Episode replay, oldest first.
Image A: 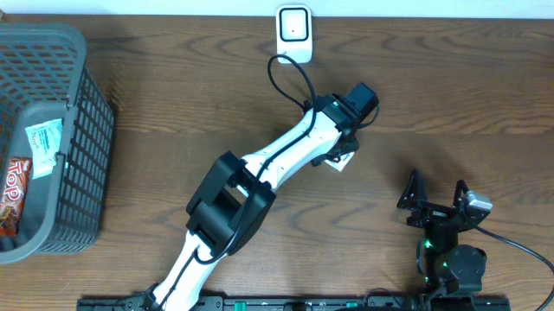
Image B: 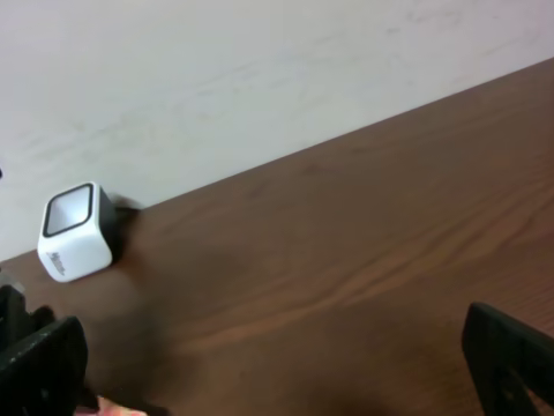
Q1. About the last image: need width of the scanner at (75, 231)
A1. 112 mm or so.

